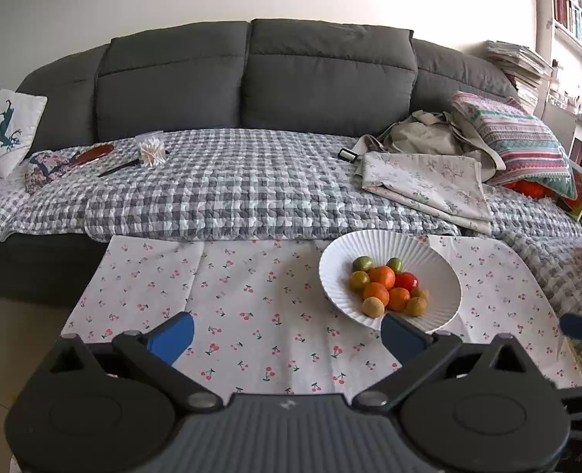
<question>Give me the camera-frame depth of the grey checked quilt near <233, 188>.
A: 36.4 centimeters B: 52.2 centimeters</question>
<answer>B</answer>
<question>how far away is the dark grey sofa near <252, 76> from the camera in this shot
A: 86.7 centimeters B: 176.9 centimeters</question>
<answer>A</answer>
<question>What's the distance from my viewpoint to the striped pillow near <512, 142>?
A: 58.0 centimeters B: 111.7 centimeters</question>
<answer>A</answer>
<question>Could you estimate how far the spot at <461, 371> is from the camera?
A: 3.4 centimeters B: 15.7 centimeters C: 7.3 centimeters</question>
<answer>C</answer>
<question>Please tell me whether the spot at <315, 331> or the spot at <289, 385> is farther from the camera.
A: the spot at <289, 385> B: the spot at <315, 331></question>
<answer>B</answer>
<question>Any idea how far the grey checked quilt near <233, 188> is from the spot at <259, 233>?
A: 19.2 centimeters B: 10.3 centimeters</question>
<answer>B</answer>
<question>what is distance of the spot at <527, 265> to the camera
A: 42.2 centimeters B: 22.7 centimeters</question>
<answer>A</answer>
